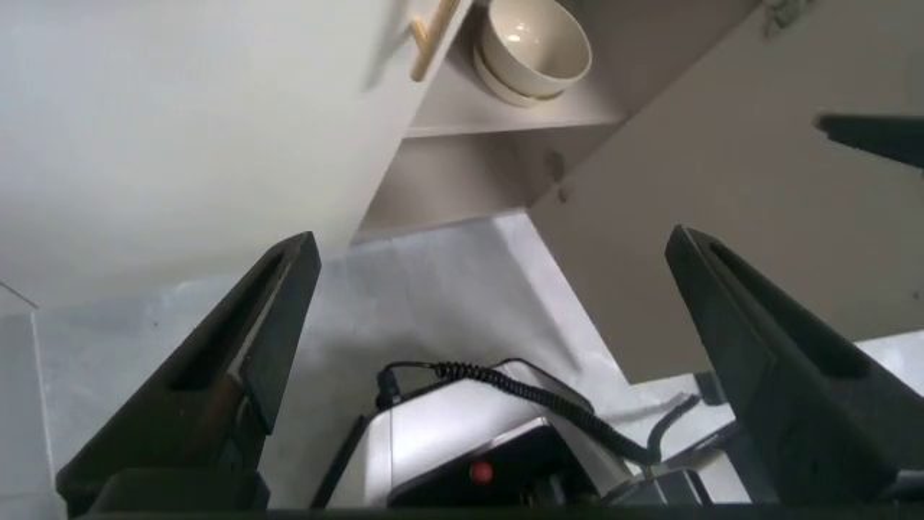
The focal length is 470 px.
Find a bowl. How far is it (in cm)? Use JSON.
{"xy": [532, 46], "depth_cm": 66.2}
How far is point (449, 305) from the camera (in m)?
0.927
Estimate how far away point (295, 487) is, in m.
0.723
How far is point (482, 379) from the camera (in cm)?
63.5
